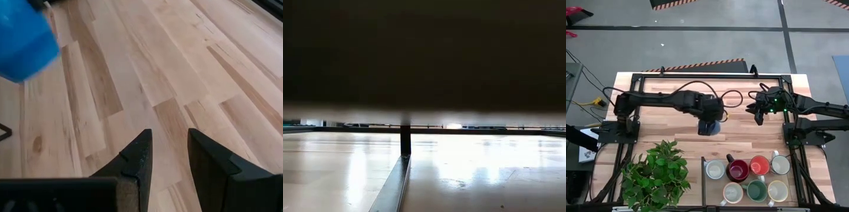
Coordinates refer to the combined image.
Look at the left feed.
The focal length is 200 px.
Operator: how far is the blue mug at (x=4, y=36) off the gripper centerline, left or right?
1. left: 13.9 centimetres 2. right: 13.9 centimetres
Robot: 1
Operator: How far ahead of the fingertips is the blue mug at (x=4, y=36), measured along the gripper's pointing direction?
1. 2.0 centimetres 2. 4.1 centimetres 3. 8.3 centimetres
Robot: 3
